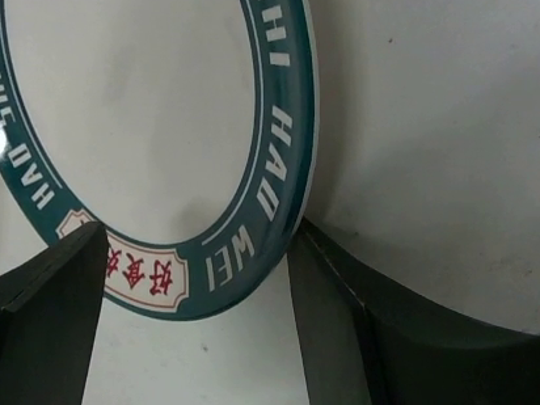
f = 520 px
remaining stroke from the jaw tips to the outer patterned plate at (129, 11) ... 0.058 m
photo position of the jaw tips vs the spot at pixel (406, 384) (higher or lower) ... Higher
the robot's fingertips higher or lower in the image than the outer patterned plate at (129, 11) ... Lower
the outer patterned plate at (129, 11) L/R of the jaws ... Left
